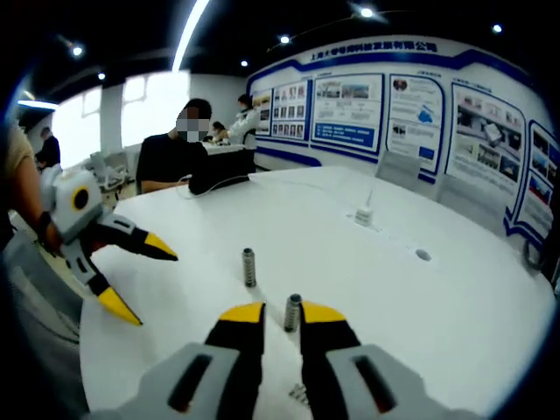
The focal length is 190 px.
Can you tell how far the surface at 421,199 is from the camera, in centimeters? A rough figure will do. 65 cm.
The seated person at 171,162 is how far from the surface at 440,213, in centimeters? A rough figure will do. 131 cm.
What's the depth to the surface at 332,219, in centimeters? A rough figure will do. 43 cm.
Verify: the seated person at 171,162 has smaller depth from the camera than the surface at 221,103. Yes.
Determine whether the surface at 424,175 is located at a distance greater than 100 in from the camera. No.
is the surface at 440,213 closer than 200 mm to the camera No.
